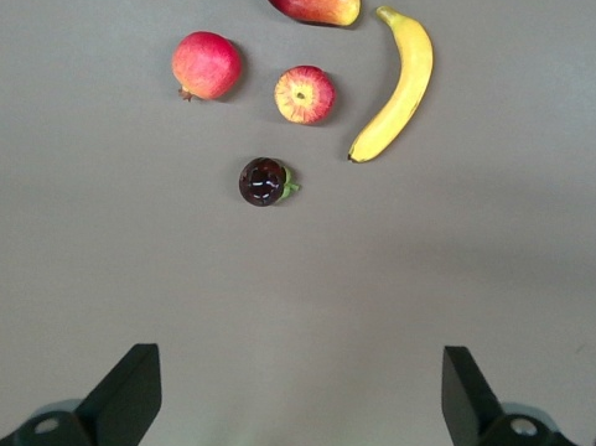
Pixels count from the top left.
Q: Across and up/down, how far is the dark fruit at pixel column 265, row 179 from where the TCP is pointing? Reply in plain English.
A: 71 mm to the left and 38 mm up in the end effector's frame.
Q: Advance the TCP 200 mm along its approach direction: would it remain short of the dark fruit at pixel column 265, row 179? Write 1 for yes and 0 for no.
A: 1
